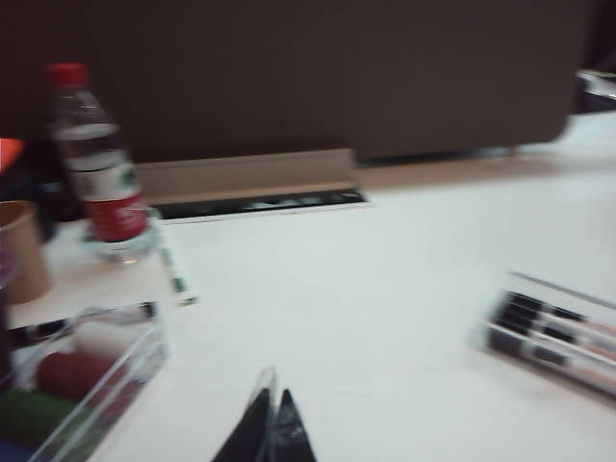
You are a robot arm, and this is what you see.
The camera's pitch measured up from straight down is 61 deg.
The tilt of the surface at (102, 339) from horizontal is 10 deg.
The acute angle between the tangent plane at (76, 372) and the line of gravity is 83 deg.
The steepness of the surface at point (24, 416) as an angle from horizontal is 25 deg.
